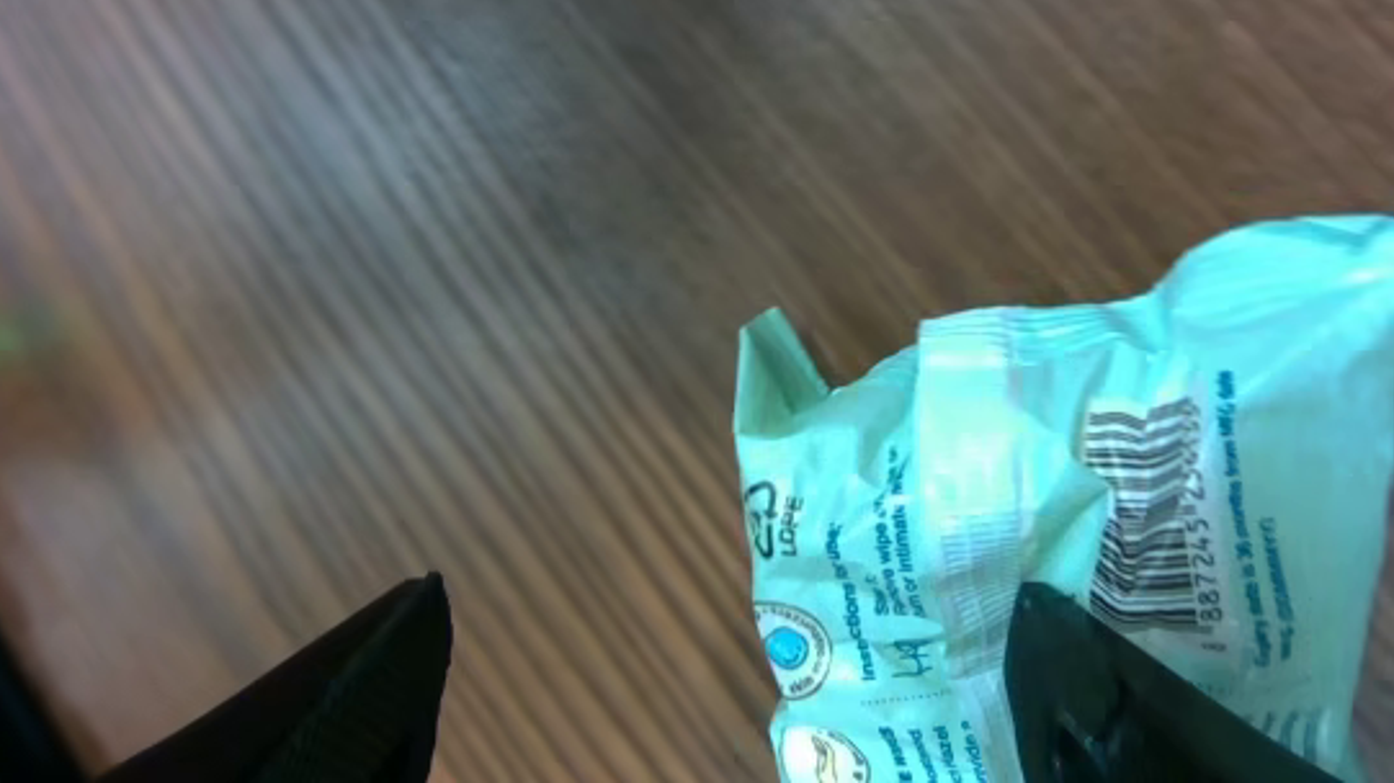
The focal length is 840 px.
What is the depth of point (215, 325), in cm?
18.0
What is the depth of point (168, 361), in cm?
18.9
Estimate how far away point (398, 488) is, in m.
0.166
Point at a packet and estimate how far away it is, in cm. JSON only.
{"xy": [1132, 449], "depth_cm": 8.9}
